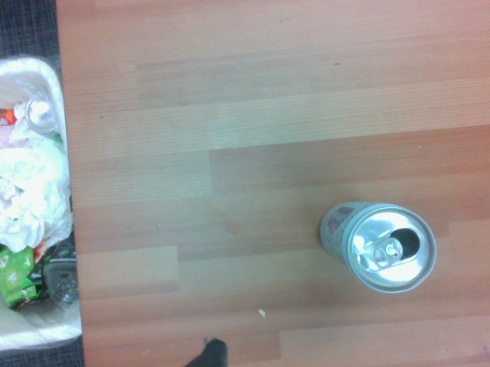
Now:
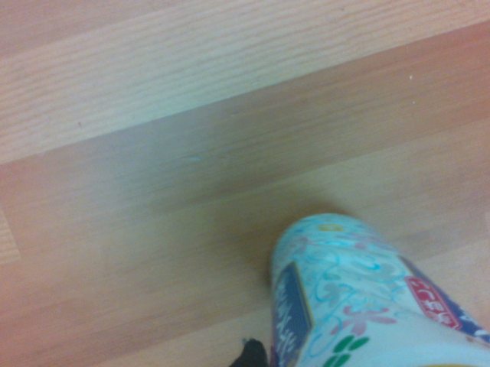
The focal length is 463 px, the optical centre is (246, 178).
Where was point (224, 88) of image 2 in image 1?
[326, 134]
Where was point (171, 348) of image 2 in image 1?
[273, 257]
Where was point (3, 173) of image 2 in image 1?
[215, 154]
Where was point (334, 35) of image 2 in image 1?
[384, 120]
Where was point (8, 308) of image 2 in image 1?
[200, 218]
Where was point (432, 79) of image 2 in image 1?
[430, 150]
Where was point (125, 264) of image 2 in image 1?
[260, 209]
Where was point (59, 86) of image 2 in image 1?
[250, 119]
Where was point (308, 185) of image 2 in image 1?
[358, 189]
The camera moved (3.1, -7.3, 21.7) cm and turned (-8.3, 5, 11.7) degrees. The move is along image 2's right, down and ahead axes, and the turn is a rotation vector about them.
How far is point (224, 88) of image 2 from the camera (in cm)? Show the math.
In image 1: (326, 134)
Lens distortion: small
Corrected for the turn = (326, 134) rotated by (8.3, -5, -11.7) degrees = (269, 55)
Disparity in x = 269 - 224 = 45 px
Pixels from centre = 269 - 246 = 23 px
Depth = (focal length * move right - pixels from centre * move ahead) / disparity = (463 * 3.1 - 23 * 21.7) / 45 = (1435.3 - 499.1) / 45 = 936.2 / 45 = 20.8 cm
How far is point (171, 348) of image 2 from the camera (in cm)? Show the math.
In image 1: (273, 257)
Lens distortion: small
Corrected for the turn = (273, 257) rotated by (8.3, -5, -11.7) degrees = (241, 187)
Disparity in y = 187 - 348 = -161 px
Pixels from centre = 187 - 178 = 9 px
Depth = (focal length * move down - pixels from centre * move ahead) / disparity = (463 * (-7.3) - 9 * 21.7) / (-161) = (-3379.9 - 195.3) / (-161) = -3575.2 / (-161) = 22.2 cm
